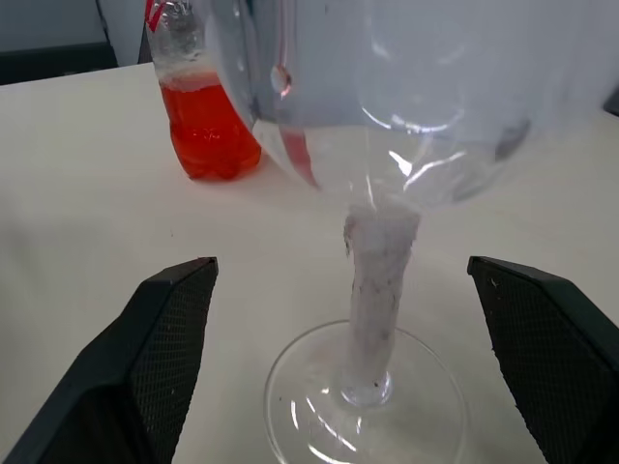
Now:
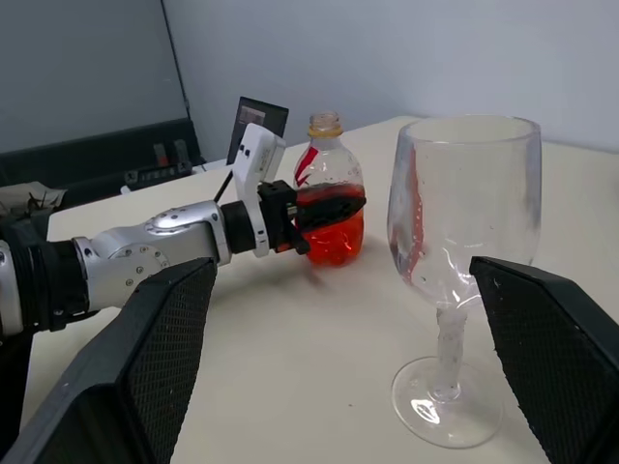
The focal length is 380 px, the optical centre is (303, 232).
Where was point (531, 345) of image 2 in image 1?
on the gripper
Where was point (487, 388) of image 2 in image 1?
[440, 378]
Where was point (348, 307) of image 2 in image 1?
[224, 242]
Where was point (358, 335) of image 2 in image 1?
[229, 287]
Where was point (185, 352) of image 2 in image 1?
on the gripper
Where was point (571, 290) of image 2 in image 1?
on the gripper
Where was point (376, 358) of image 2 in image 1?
[252, 325]
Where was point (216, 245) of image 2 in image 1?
out of view
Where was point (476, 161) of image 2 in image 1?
out of view
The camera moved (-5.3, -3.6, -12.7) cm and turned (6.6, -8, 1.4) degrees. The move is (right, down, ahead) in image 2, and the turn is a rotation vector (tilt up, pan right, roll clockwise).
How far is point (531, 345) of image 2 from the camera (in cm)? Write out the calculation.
Same point in image 1: it moves with the camera, so can't triangulate
Depth ~ 7.7 cm
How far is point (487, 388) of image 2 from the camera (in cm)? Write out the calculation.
Same point in image 1: (440, 378)
Lens distortion: small
Corrected for the turn = (440, 378) rotated by (-6.6, 8, -1.4) degrees = (518, 438)
Disparity in y = 438 - 388 = 50 px
Pixels from centre = 438 - 232 = 206 px
Depth = (focal length * move down - pixels from centre * move ahead) / disparity = (380 * (-3.6) - 206 * (-12.7)) / 50 = (-1368 - (-2616.2)) / 50 = 1248.2 / 50 = 25.0 cm
